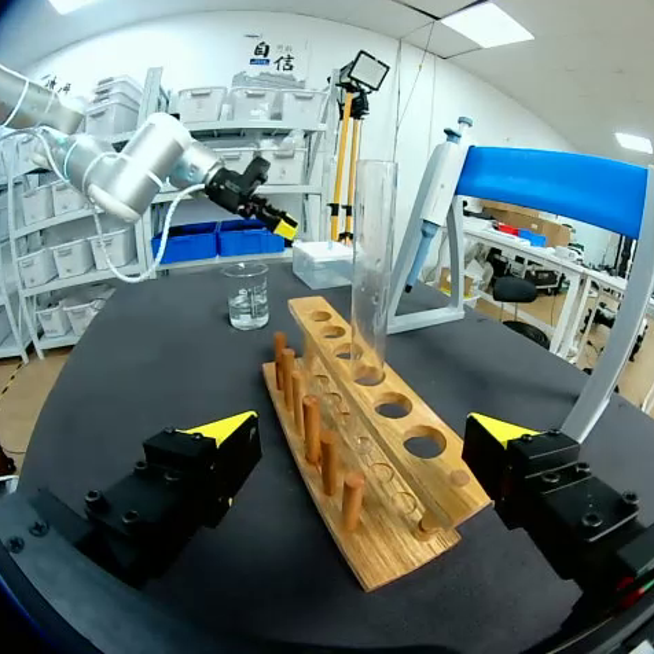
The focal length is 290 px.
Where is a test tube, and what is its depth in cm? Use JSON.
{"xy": [375, 179], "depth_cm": 13.1}
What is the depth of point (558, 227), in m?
2.700
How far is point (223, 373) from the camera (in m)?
0.298
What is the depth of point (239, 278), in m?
0.354
